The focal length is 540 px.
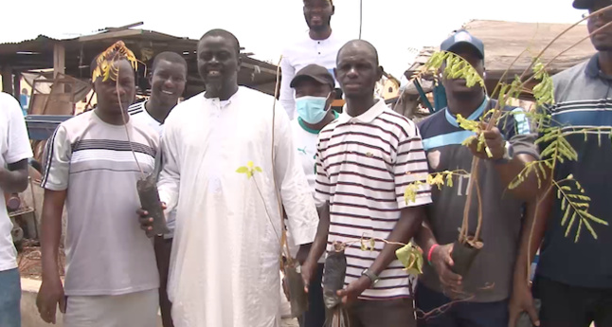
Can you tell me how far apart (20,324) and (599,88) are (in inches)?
128

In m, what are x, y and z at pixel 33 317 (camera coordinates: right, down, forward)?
(-2.66, 1.51, 5.24)

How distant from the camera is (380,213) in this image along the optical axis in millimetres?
2639

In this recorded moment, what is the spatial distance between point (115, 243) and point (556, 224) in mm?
2180

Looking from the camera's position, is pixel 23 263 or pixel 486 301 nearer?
pixel 486 301

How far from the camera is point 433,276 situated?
9.01ft

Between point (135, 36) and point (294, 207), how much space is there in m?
7.99

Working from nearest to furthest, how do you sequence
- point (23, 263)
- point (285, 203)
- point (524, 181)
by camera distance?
point (524, 181) → point (285, 203) → point (23, 263)

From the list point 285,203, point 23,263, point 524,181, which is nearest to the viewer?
point 524,181

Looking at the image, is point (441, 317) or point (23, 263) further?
point (23, 263)

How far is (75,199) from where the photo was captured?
2.76 metres

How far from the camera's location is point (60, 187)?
9.01 ft

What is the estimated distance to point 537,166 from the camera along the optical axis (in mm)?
2427

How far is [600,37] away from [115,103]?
235cm

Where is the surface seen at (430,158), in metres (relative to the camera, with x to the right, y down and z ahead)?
(0.62, -0.02, 2.71)

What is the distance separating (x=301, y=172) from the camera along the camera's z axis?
296 cm

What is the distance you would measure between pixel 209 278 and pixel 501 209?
4.86ft

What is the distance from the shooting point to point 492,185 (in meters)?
2.59

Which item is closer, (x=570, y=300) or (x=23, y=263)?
(x=570, y=300)

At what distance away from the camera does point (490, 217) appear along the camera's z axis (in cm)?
259

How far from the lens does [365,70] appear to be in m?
2.70

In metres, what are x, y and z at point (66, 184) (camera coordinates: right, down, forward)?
(-1.23, 0.11, 2.77)

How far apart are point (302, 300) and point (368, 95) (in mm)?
1072
